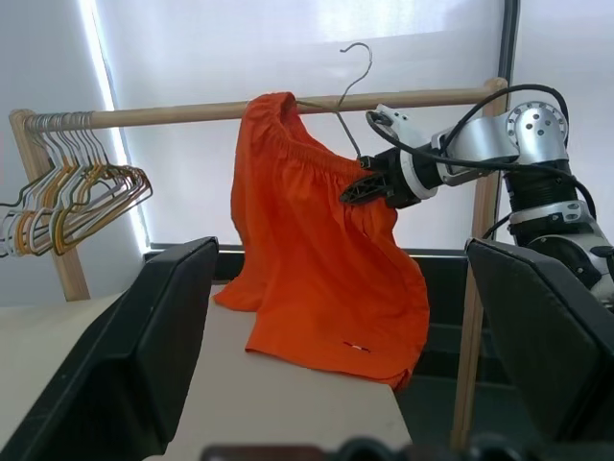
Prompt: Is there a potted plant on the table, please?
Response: No, there isn't.

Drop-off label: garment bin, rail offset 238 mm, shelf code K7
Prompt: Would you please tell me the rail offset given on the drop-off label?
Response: The rail offset on the label is 238 mm.

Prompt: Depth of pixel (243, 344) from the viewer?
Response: Estimated at 21.7 inches.

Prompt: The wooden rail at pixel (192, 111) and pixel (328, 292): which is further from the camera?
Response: The wooden rail at pixel (192, 111) is deeper.

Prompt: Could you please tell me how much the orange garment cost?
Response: I can't tell from the photo.

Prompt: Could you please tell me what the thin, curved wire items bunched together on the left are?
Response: Clothes hangers.

